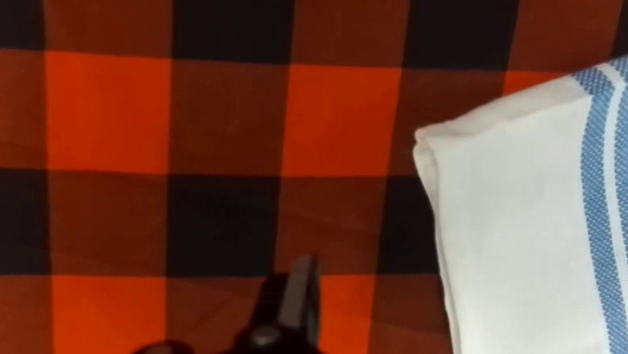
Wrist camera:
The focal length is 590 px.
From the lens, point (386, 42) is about 210 mm away.
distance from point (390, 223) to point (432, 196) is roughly 19 mm
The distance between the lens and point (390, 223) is 225 mm.
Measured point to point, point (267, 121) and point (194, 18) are 42 mm apart.
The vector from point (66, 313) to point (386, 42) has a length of 155 mm.
